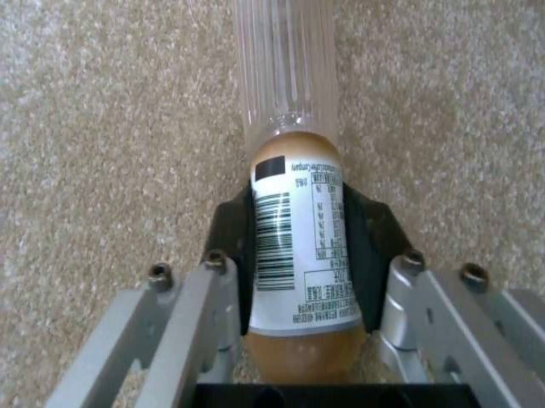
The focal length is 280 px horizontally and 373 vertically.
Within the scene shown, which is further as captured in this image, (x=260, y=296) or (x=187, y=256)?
(x=187, y=256)

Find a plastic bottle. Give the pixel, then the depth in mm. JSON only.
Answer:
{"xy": [298, 244], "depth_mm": 106}

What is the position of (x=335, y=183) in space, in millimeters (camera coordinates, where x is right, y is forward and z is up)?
(26, 117, 6)

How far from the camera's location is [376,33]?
0.591ft

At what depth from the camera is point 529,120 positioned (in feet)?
0.57

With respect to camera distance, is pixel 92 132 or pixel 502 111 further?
pixel 502 111

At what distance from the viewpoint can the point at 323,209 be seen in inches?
4.35

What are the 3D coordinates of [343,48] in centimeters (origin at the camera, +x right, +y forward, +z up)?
(4.4, 17.6, 7.4)

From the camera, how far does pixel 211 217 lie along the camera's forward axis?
0.488 feet

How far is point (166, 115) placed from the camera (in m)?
0.16

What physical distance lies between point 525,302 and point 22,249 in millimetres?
202

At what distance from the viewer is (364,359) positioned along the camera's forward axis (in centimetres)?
14.1

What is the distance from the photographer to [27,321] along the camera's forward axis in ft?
0.43

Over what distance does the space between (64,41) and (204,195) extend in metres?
0.11

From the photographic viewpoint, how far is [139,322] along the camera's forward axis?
7.2cm

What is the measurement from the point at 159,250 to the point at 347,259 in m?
0.09

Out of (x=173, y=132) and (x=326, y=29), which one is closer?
(x=326, y=29)

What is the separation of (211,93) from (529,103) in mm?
201
